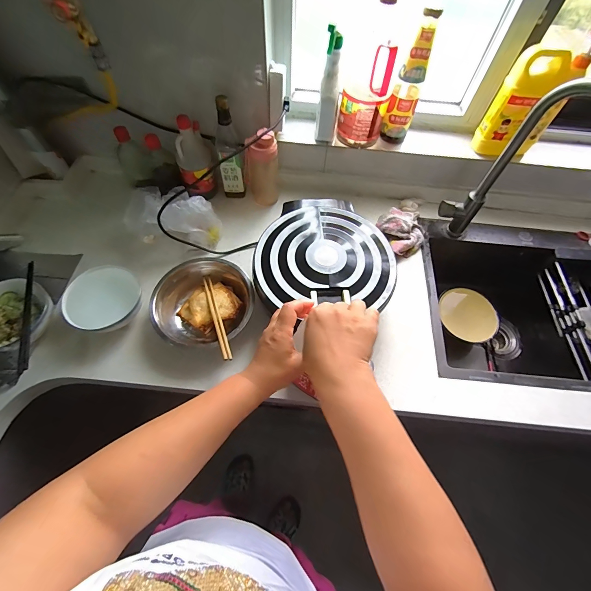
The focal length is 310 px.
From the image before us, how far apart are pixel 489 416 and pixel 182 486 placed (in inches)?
22.78

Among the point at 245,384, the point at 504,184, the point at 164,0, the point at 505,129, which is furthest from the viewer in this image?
the point at 504,184

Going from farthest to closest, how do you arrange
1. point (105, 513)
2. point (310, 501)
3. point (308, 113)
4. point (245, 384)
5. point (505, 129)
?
point (310, 501) → point (308, 113) → point (505, 129) → point (245, 384) → point (105, 513)

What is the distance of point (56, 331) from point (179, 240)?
33.5 cm

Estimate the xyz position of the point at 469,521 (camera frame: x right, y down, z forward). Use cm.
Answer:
(79.1, 102.8, 142.2)

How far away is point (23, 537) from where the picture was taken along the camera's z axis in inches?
9.41

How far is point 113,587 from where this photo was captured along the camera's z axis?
21.2cm

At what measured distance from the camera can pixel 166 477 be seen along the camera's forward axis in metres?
0.32

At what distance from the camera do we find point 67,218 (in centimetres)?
104.0

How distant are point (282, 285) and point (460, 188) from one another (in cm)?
61.5

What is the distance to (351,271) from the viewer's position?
62.6 centimetres

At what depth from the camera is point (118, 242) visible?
80.0cm

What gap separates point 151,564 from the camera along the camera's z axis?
0.25m

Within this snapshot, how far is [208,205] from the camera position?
74.6 centimetres

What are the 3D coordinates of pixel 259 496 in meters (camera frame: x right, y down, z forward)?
(-0.139, 0.766, 1.193)

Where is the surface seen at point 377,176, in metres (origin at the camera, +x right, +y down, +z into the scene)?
(0.235, -0.342, 0.884)

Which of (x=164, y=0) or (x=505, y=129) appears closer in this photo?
(x=164, y=0)

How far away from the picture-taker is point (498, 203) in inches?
40.99

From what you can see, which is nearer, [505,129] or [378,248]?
[378,248]

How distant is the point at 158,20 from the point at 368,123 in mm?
521

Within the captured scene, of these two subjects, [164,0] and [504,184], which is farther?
[504,184]

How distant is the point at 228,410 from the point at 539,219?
111.4 centimetres

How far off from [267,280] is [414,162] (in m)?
0.56
